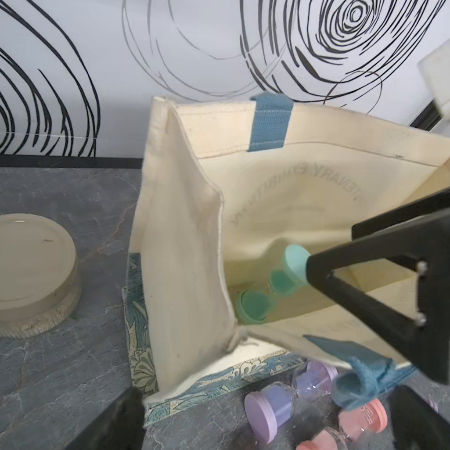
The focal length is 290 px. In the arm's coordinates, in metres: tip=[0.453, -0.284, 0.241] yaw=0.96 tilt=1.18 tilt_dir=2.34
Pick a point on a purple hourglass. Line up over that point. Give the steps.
Purple hourglass: pixel (271, 408)
Going straight down, the gripper lands at: (154, 446)
Offset right in the picture ≈ 0.096 m
Offset up in the picture ≈ 0.029 m
Picture right, in the arm's axes = (cos(yaw), sin(yaw)) = (cos(0.96), sin(0.96)) = (0.574, 0.819)
Picture up, in the arm's axes = (-sin(yaw), cos(yaw)) = (-0.819, 0.574)
Move = offset right × picture right + offset up × picture up = 0.096 × (0.574, 0.819) + 0.029 × (-0.819, 0.574) = (0.031, 0.095) m
Target = tip + move = (0.453, -0.284) + (0.031, 0.095) = (0.484, -0.189) m
Length of the move = √(0.031² + 0.095²) = 0.100 m
Already lined up (within 0.02 m)? 0.100 ≥ 0.02, so no
